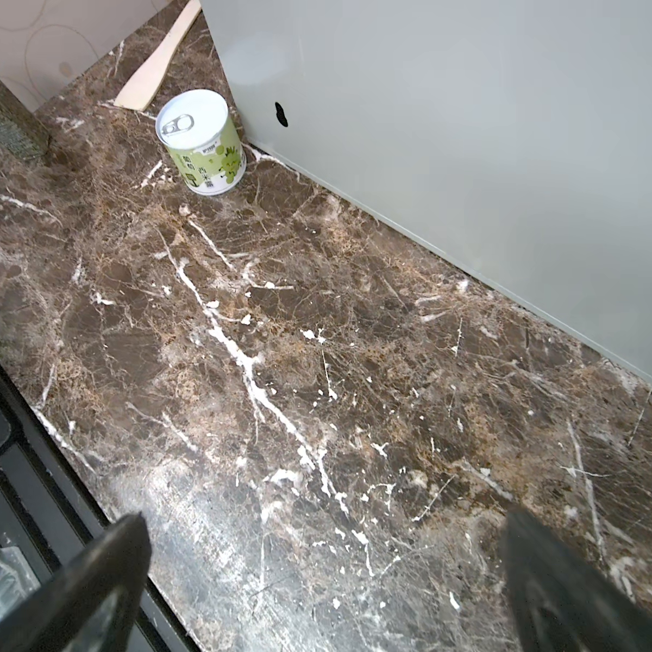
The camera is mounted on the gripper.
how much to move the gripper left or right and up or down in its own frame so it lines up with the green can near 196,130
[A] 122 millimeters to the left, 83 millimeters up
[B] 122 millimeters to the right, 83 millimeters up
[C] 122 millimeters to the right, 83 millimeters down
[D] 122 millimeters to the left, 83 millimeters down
A
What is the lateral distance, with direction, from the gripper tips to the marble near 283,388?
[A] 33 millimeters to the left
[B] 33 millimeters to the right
A
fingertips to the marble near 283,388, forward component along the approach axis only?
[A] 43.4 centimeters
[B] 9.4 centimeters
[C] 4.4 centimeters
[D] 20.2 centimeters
D
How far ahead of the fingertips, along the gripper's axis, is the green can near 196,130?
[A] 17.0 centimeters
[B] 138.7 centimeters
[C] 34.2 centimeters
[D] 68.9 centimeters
C
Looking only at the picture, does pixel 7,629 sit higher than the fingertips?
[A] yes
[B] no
B
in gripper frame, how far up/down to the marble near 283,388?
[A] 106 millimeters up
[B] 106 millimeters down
B
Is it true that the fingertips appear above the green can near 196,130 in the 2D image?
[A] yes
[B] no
B
